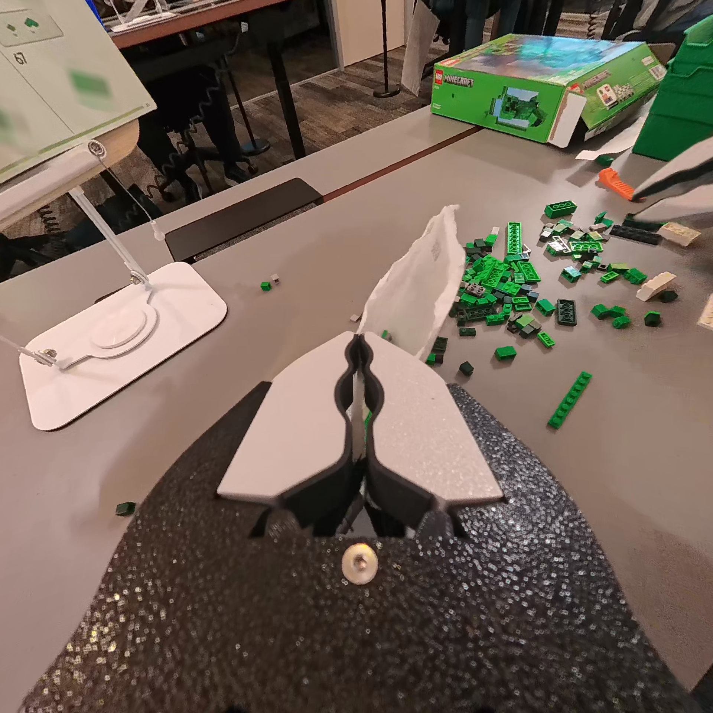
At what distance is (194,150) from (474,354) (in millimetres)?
2489

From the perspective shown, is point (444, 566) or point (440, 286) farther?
point (440, 286)

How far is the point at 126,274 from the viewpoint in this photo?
443mm

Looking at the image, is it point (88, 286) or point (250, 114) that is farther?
point (250, 114)

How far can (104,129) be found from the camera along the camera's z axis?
27.8 cm

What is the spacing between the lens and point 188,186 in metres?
1.919

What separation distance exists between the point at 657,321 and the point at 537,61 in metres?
0.516

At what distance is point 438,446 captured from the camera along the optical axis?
0.075 metres

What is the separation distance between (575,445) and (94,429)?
0.440m

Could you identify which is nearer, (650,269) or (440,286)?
(440,286)

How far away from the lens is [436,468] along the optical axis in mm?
69

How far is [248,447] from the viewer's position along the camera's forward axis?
7.4 cm

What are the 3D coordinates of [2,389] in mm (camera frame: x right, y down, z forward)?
(-407, 38, 344)

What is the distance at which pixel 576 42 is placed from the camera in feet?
1.768

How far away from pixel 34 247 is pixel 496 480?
101.02 inches

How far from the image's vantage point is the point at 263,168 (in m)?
2.233

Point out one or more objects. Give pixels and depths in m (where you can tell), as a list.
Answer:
- long green strip [569, 400]: 0.252 m
- white stand [115, 339]: 0.350 m
- instruction booklet [58, 77]
- orange brick separator [615, 183]: 0.409 m
- torn white paper bag [414, 293]: 0.156 m
- grey tabletop [249, 354]: 0.330 m

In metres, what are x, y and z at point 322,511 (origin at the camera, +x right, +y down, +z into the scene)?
(-0.008, 0.038, 0.074)
